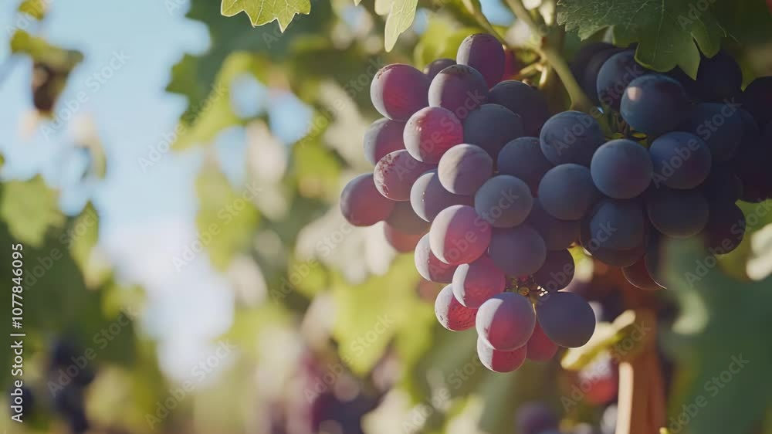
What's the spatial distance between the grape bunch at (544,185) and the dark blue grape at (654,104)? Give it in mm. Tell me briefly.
Somewhere around 37mm.

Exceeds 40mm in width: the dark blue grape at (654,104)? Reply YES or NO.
NO

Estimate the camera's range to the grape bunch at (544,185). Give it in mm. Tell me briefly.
About 304mm from the camera.

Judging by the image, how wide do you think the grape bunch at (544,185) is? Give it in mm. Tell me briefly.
About 121mm.

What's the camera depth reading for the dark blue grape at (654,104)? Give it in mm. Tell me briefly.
Estimated at 302mm.

